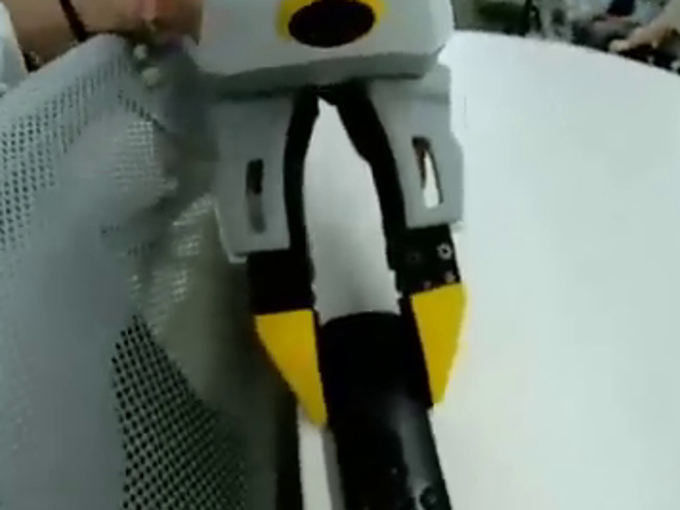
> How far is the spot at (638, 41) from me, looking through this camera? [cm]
About 144.7 centimetres.
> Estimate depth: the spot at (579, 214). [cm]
It's about 23.8 centimetres away.
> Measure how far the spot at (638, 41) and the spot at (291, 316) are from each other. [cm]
roughly 229.8 centimetres
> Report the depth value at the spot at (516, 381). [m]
I'd estimate 0.158 metres.
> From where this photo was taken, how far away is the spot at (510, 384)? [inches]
Close to 6.2 inches.
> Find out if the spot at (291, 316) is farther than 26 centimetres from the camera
Nope
